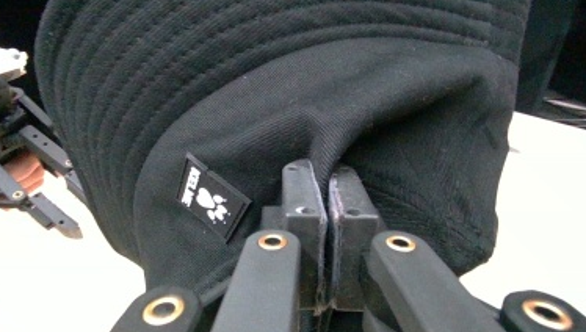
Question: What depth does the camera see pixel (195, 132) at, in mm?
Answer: 100 millimetres or so.

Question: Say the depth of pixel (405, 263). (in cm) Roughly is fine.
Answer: Estimated at 6 centimetres.

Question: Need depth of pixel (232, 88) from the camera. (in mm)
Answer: It's roughly 99 millimetres from the lens.

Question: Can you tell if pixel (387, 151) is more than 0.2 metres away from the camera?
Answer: Nope

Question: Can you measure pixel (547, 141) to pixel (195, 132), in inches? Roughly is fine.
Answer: Just about 18 inches.

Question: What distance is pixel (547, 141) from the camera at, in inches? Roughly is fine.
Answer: Around 16 inches.

